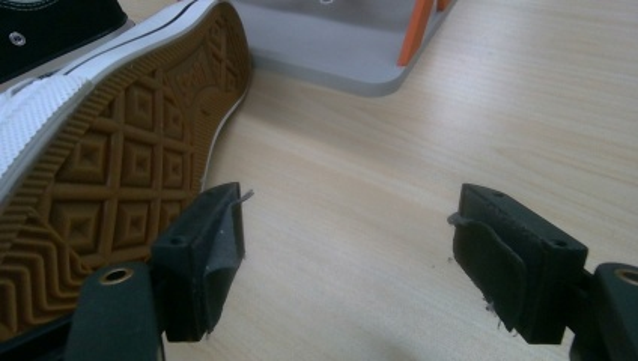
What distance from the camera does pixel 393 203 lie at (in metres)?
0.179

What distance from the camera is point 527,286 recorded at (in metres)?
0.069

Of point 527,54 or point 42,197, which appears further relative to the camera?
point 527,54

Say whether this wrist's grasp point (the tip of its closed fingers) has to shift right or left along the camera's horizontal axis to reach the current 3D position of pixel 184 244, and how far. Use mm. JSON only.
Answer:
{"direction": "left", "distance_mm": 36}

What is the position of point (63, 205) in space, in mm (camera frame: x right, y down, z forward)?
(-92, 9, 118)

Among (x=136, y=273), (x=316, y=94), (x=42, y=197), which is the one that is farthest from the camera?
(x=316, y=94)

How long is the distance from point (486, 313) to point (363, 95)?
162 millimetres

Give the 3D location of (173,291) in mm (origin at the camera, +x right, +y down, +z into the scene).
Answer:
(-30, 23, 66)

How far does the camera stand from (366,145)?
0.687ft

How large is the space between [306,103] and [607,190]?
0.624 feet

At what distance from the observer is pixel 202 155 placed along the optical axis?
19.9cm

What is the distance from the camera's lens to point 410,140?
0.210 meters

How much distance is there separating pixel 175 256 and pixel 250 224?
0.112 meters

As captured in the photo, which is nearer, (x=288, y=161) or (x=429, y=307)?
(x=429, y=307)

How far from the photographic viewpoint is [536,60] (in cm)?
26.4

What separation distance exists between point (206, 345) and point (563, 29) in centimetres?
37.5

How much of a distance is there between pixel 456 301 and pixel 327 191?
3.34 inches

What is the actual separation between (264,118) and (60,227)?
14.2cm

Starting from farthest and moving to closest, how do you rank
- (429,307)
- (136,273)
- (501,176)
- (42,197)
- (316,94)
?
(316,94) → (501,176) → (429,307) → (42,197) → (136,273)

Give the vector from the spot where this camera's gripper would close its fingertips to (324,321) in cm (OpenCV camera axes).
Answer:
(-0.6, 5.5, 3.0)

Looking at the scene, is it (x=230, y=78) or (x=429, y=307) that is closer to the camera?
(x=429, y=307)

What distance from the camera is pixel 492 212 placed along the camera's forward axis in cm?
8.3

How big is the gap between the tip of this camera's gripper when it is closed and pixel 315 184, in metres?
0.079

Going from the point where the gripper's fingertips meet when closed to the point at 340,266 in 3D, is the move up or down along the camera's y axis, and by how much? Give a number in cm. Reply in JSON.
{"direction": "down", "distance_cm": 3.6}

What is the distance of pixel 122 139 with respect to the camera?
0.141 meters

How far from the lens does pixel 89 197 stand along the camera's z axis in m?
0.127

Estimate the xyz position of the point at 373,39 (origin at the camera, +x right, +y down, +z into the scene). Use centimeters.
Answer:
(4.8, -12.1, 28.1)
